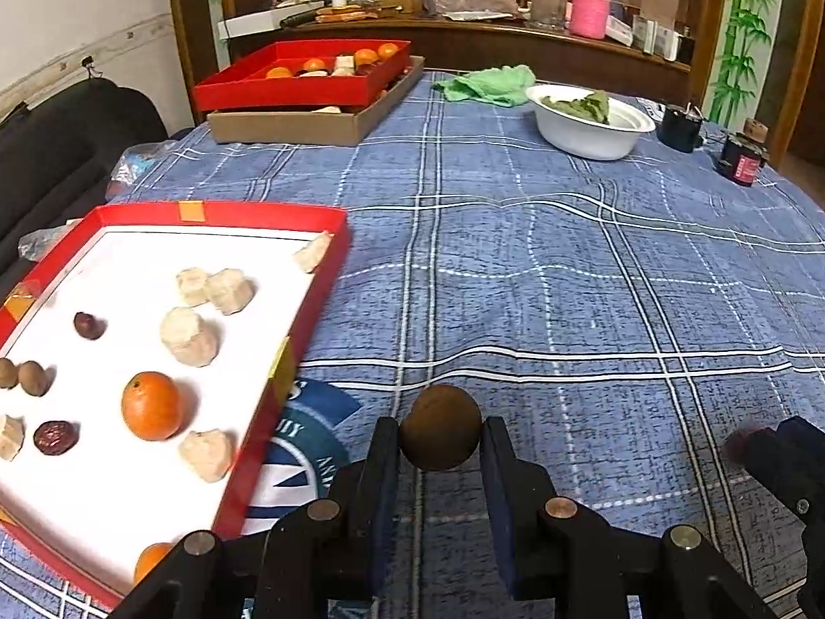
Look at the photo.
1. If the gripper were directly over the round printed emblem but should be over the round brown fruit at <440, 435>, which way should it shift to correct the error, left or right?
right
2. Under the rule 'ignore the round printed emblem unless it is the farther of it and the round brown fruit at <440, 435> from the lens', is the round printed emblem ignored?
no
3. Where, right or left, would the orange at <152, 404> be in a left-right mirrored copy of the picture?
right
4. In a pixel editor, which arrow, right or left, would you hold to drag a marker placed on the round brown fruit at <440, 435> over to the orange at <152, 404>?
left
